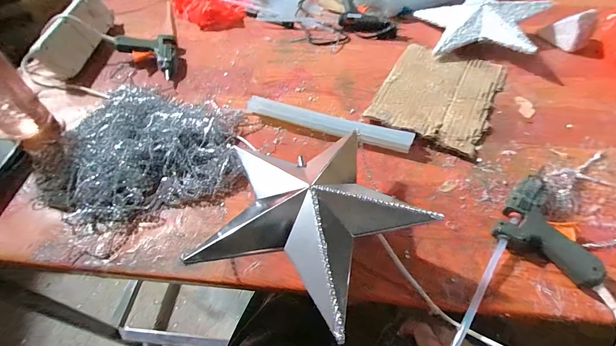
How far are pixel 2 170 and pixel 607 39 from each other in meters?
1.063

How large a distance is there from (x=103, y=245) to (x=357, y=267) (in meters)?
0.332

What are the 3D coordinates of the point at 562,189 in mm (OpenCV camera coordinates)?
(343, 22, 429)

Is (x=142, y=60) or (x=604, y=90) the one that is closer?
(x=604, y=90)

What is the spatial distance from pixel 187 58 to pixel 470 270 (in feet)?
2.188

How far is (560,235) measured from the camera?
37.3 cm

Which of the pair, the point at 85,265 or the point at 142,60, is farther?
the point at 142,60

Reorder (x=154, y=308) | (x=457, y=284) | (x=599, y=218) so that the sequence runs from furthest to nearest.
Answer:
(x=154, y=308), (x=599, y=218), (x=457, y=284)

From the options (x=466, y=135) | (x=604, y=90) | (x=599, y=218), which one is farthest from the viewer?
(x=604, y=90)

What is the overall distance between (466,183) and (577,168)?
16.3 cm

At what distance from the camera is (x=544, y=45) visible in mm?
648

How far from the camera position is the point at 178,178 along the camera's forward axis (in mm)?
477

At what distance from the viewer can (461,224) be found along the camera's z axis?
0.417 m

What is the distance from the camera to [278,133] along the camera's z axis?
0.541 metres

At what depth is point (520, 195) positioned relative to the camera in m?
0.399

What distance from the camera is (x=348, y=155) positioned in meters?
0.407

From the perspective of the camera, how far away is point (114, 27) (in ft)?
2.740

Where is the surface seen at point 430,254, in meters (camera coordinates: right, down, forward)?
(0.151, 0.100, 0.395)

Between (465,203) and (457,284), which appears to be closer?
(457,284)

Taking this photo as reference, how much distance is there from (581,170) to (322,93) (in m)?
0.420

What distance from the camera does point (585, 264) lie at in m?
0.352

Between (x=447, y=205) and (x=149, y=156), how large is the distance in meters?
0.434

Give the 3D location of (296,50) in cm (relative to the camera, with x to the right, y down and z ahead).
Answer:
(-2.4, -26.4, 69.9)
